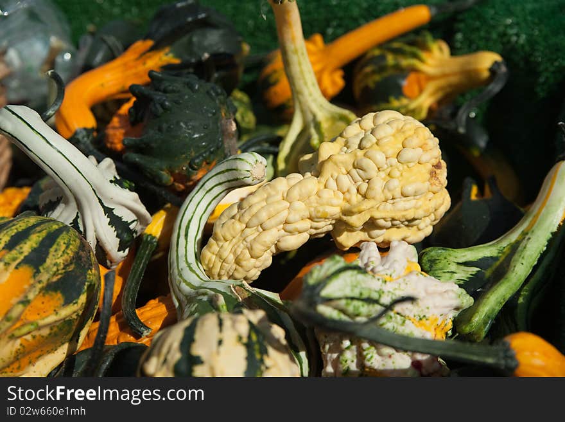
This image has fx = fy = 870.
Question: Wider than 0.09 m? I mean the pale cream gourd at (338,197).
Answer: No

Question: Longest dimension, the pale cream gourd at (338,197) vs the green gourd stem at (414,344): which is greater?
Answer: I'd go with the pale cream gourd.

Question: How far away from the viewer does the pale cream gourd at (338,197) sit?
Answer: 0.56 m or so.

